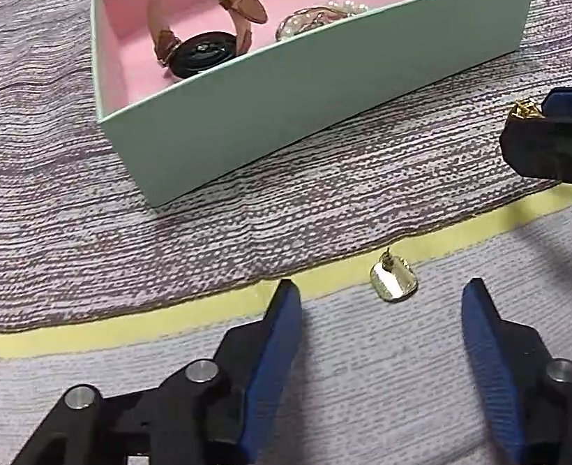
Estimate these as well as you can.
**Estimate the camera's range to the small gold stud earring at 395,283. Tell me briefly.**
Measured from the camera, the small gold stud earring at 395,283 is 0.132 m away.

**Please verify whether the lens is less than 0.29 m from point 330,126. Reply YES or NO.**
YES.

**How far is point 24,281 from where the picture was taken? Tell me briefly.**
The estimated depth of point 24,281 from the camera is 0.151 m.

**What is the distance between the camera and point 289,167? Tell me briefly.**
Point 289,167 has a depth from the camera of 0.167 m.

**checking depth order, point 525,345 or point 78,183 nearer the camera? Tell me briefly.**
Of point 525,345 and point 78,183, the shallower in depth is point 525,345.

